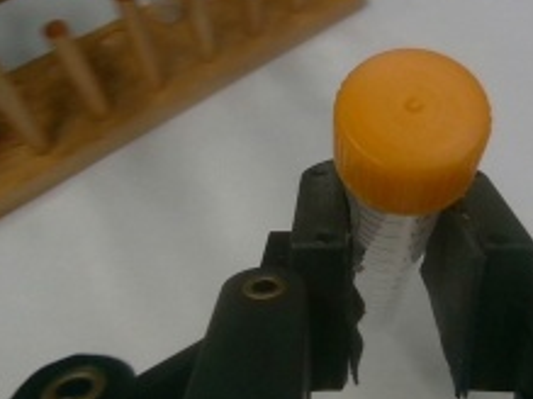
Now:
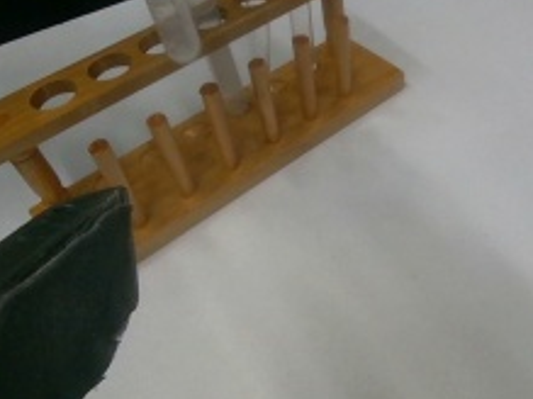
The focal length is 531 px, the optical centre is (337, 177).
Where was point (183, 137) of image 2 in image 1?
[99, 47]
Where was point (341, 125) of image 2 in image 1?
[290, 45]
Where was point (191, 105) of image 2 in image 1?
[115, 5]
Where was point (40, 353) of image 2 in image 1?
on the gripper
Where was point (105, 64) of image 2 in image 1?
out of view
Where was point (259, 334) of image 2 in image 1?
[177, 285]
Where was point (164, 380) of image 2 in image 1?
[66, 333]
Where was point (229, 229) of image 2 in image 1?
[152, 161]
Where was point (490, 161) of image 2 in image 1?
hidden
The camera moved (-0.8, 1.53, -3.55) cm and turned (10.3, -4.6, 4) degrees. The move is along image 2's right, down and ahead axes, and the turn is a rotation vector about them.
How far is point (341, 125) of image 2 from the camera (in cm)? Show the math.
In image 1: (290, 45)
Lens distortion: small
With the camera's turn undone = (290, 45) rotated by (-10.3, 4.6, -4) degrees = (328, 145)
Parallax in y = 145 - 125 = 20 px
Pixels from centre = 145 - 177 = -32 px
Depth = (focal length × move down - pixels from centre × move ahead) / parallax = (531 × 1.53 - (-32) × (-3.55)) / 20 = (812.43 - 113.6) / 20 = 698.83 / 20 = 34.9 cm
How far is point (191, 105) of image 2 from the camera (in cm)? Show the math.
In image 1: (115, 5)
Lens distortion: small
With the camera's turn undone = (115, 5) rotated by (-10.3, 4.6, -4) degrees = (163, 122)
Parallax in x = 163 - 191 = -28 px
Pixels from centre = 163 - 337 = -174 px
Depth = (focal length × move right - pixels from centre × move ahead) / parallax = (531 × (-0.8) - (-174) × (-3.55)) / (-28) = (-424.8 - 617.7) / (-28) = -1042.5 / (-28) = 37.2 cm
